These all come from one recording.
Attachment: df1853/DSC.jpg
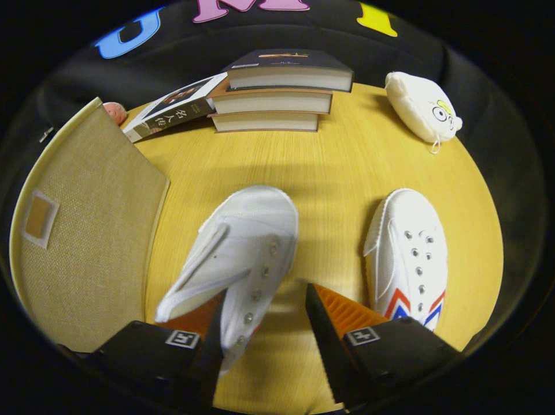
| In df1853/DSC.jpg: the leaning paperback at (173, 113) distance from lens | 24.5cm |
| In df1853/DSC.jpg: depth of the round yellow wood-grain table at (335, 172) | 23.2cm |
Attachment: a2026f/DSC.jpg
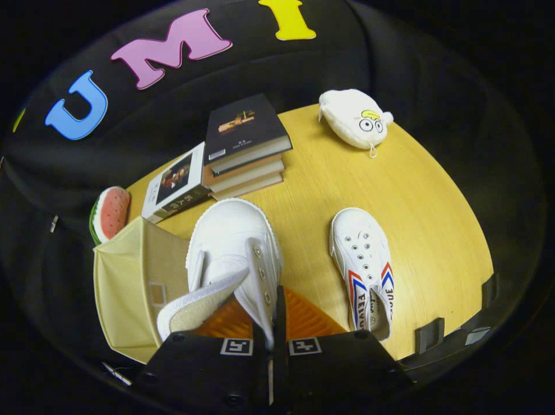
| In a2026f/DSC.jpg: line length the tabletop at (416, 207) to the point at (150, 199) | 65.7cm |
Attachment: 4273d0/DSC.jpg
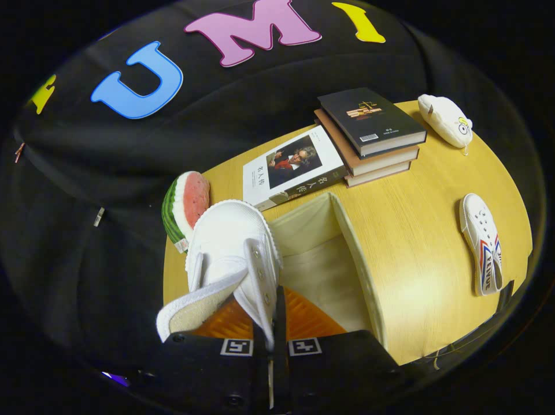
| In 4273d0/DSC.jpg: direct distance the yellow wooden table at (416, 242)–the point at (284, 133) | 64.0cm |
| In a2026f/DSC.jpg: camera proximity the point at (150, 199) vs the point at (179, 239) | The point at (179, 239) |
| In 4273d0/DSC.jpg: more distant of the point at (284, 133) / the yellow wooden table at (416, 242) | The point at (284, 133) |
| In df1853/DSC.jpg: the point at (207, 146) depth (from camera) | 28.2cm |
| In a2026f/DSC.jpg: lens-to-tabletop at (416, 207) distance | 29.4cm |
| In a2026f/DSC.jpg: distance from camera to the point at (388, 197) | 32.5cm |
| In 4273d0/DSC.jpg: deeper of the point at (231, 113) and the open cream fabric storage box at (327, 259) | The point at (231, 113) |
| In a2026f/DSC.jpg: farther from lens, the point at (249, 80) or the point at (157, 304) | The point at (249, 80) |
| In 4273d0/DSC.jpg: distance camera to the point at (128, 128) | 48.0cm |
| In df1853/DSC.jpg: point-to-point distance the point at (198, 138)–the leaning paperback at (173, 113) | 7.4cm |
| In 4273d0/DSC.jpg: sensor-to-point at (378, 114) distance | 33.5cm |
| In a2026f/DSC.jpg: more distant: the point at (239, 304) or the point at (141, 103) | The point at (141, 103) |
